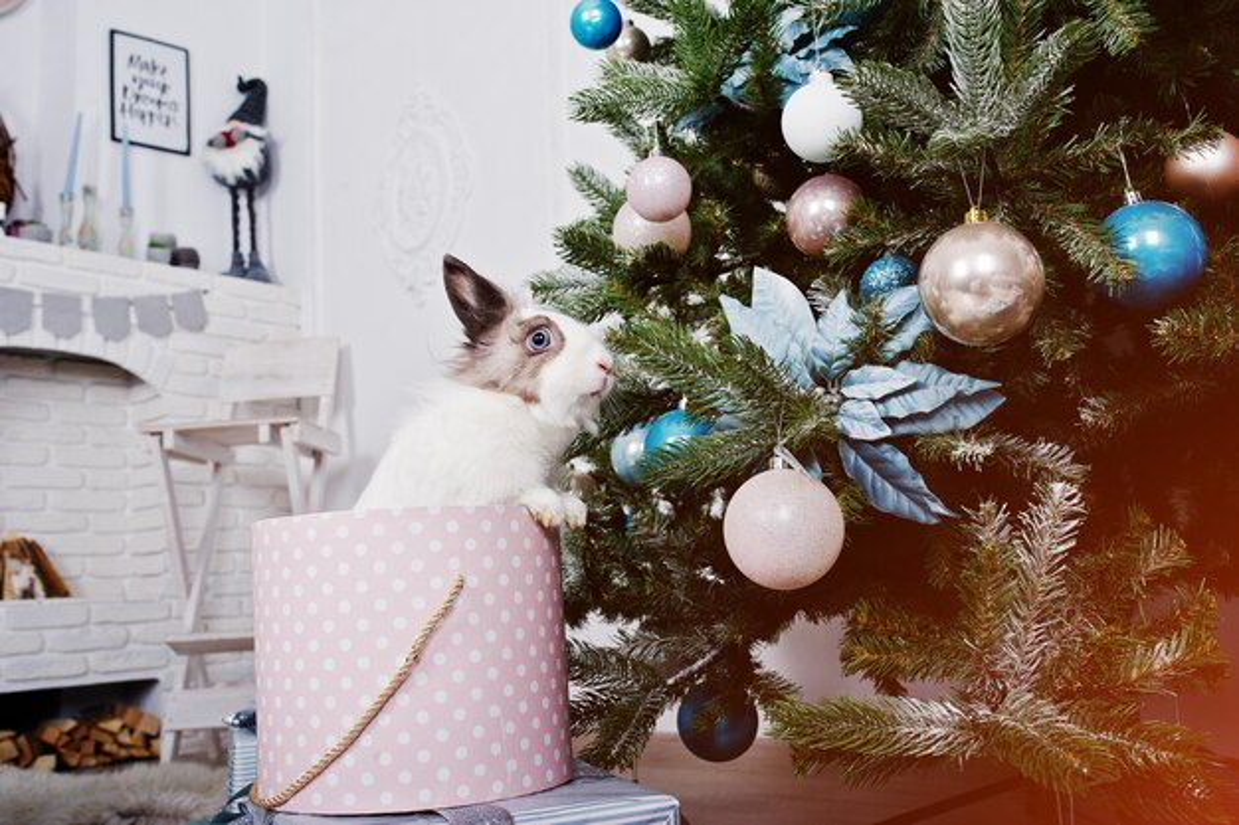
closest between the pink polka dot box and the blue candle seen at (x=72, y=161): The pink polka dot box.
width of the pink polka dot box in scene: 21.3 cm.
the silver bauble seen at (x=982, y=283) real width: 8.4 cm.
camera-to-blue christmas ornament seen at (x=1156, y=252) distance: 116.1 cm.
the white christmas ornament seen at (x=782, y=529) width across: 8.2 cm.
